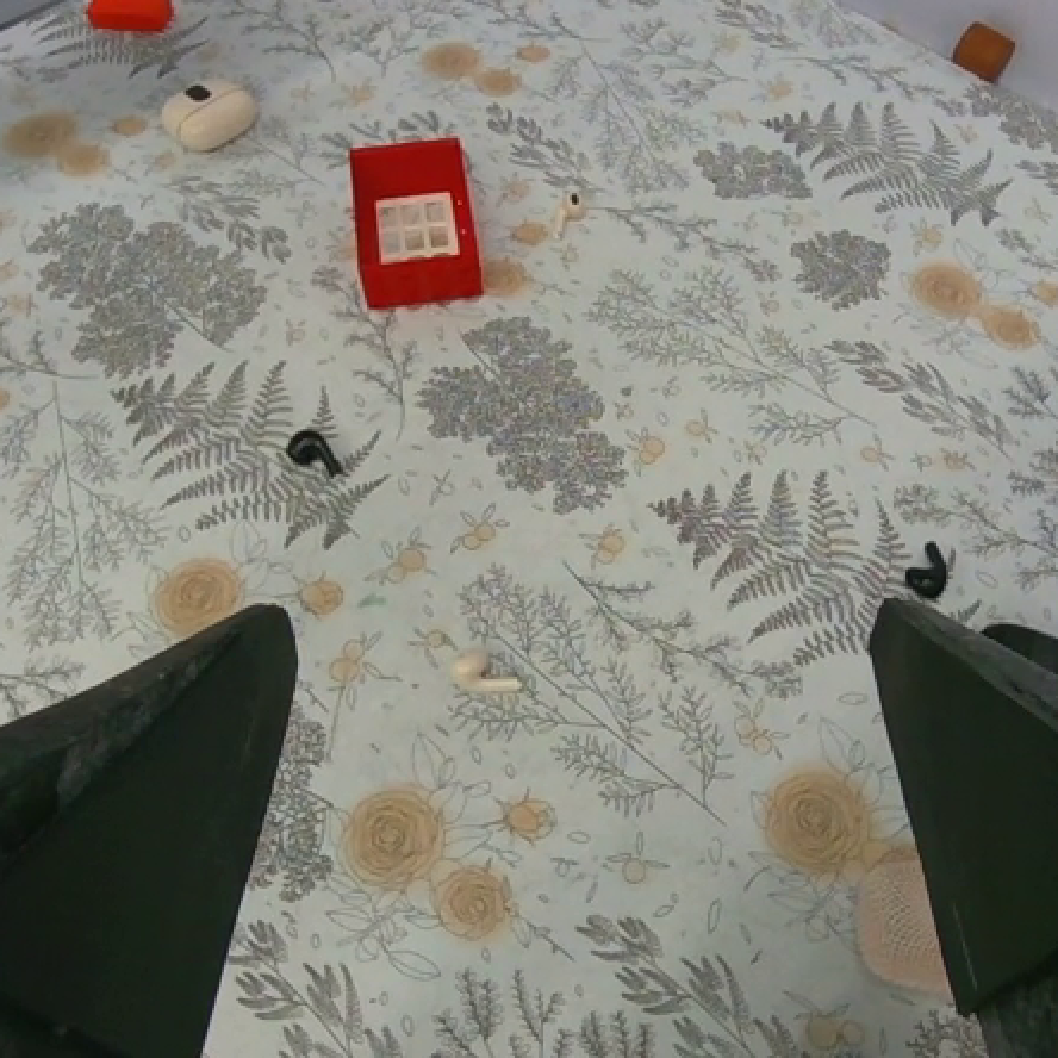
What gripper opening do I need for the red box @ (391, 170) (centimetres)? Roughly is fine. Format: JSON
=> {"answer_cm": 7}
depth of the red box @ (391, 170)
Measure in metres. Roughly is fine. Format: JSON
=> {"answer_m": 0.60}
